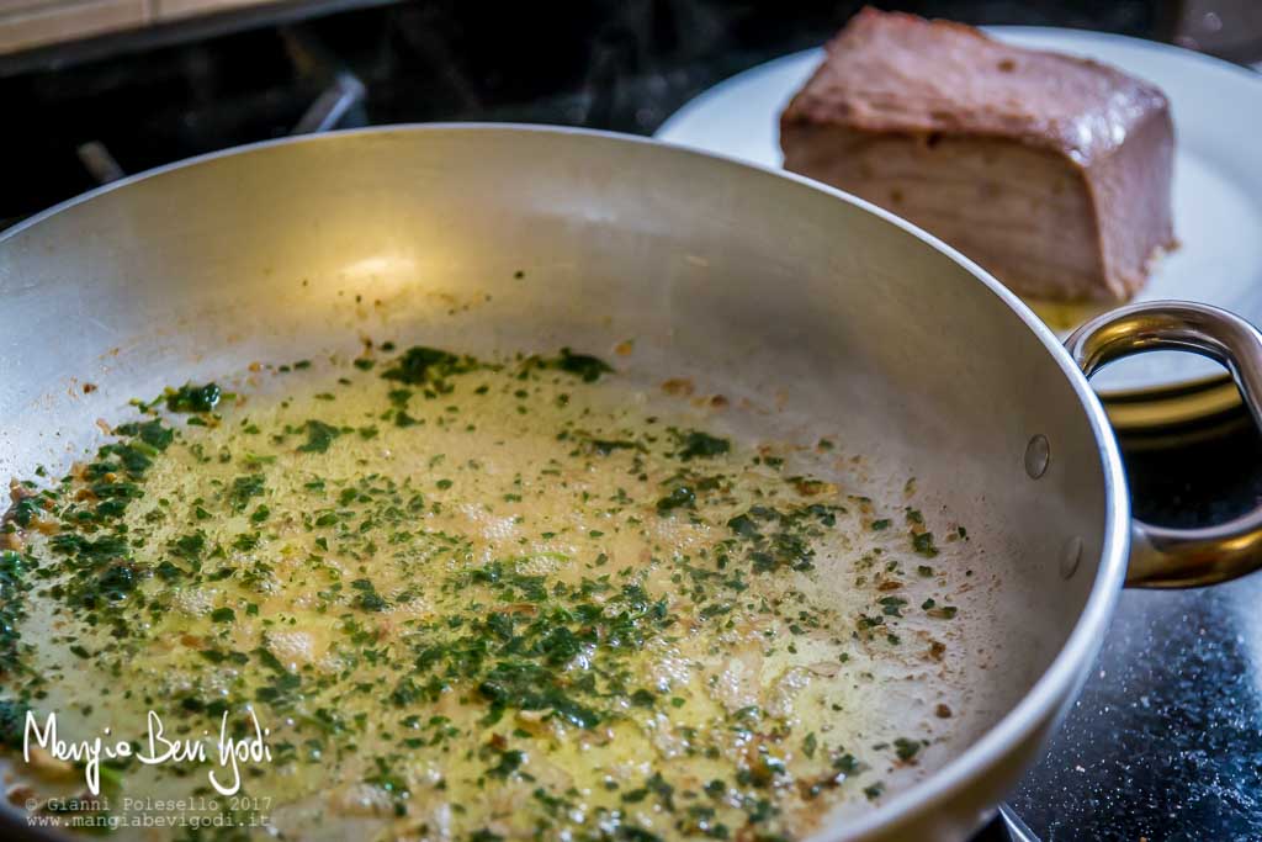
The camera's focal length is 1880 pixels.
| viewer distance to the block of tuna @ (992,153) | 597 millimeters |
